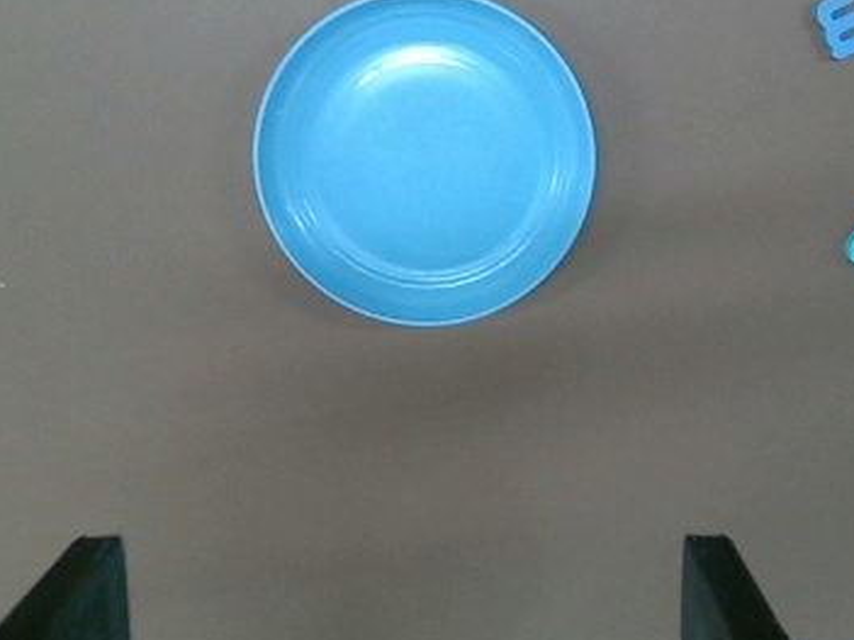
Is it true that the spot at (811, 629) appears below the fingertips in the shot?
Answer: yes
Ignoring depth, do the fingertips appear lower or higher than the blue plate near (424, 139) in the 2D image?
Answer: lower
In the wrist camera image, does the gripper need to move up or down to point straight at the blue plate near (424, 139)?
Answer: up
